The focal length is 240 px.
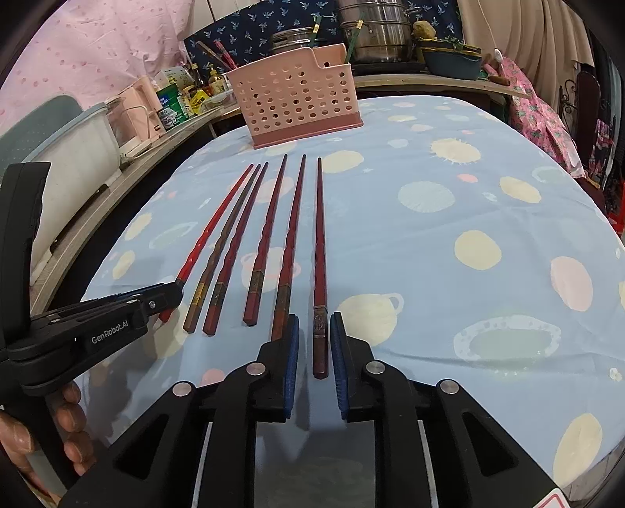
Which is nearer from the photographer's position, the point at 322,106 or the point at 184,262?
the point at 184,262

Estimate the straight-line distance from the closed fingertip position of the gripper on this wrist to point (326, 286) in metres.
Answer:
0.030

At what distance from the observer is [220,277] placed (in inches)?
6.82

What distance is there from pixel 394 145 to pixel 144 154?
1.893 feet

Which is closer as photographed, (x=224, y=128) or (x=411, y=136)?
(x=411, y=136)

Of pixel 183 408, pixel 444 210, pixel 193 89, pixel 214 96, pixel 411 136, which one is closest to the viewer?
pixel 183 408

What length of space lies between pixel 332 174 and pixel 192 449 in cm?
24.7

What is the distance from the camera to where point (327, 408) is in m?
0.101

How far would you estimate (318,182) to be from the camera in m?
0.233

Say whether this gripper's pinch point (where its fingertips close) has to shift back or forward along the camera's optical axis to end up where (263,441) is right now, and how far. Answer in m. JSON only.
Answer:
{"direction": "back", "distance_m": 0.036}

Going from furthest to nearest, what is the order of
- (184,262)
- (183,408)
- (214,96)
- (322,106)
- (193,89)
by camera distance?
1. (193,89)
2. (214,96)
3. (322,106)
4. (184,262)
5. (183,408)

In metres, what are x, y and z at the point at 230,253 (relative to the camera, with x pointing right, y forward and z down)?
(-0.068, 0.189, -0.007)

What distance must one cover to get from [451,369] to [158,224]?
0.354 meters

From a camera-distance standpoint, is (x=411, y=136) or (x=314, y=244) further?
(x=411, y=136)

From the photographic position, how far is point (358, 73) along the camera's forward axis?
0.685m

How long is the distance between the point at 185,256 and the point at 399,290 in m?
0.193

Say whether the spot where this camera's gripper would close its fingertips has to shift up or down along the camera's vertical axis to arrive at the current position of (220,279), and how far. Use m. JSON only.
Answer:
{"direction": "up", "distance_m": 0.024}

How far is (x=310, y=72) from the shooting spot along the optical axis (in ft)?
0.888

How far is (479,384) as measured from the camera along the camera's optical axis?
0.279 feet

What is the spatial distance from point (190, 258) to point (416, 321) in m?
0.192

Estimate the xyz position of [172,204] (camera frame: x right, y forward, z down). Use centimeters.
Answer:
(-21.2, 31.2, -8.7)

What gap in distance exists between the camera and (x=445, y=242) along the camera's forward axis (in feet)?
0.485

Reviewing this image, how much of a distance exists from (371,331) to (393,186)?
0.453 ft

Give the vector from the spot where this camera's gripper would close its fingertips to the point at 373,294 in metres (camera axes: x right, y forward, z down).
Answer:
(0.033, 0.008, -0.018)

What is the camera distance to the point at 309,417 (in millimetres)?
99

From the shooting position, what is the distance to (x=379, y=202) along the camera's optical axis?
192 mm

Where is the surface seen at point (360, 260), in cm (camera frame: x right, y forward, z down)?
(3.0, 15.7, -0.1)
